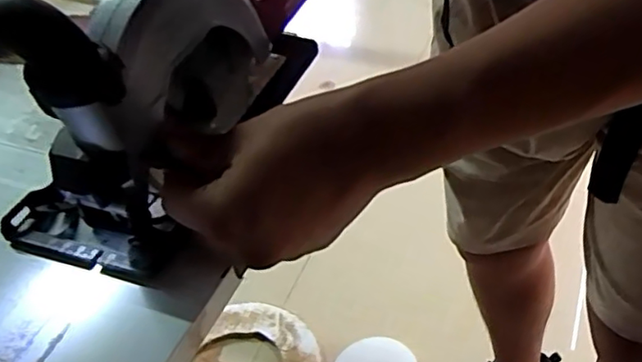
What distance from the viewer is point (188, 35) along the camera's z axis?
1.215 ft

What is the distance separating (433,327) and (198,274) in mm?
818

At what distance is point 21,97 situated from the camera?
487 mm

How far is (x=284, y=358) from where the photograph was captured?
112.3cm

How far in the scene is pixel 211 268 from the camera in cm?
34.3

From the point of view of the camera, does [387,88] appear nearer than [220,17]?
Yes

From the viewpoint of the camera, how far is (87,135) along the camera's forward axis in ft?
1.099

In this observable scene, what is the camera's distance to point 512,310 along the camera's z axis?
30.09 inches

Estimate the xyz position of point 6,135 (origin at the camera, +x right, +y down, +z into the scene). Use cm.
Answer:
(-20.7, -2.8, 45.3)

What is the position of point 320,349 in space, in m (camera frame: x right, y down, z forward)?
(0.004, 0.331, 1.131)

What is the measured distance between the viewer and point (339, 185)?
0.295 m

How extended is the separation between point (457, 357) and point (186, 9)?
841mm

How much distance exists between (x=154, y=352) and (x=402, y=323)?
85.8 centimetres

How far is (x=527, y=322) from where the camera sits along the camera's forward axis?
780 mm

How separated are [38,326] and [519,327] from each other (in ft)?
2.084

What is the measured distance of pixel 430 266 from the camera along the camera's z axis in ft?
3.734

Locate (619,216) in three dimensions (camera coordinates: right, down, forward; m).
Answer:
(0.265, 0.030, 0.474)

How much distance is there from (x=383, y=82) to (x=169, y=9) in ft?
0.463

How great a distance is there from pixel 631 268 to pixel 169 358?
1.306ft
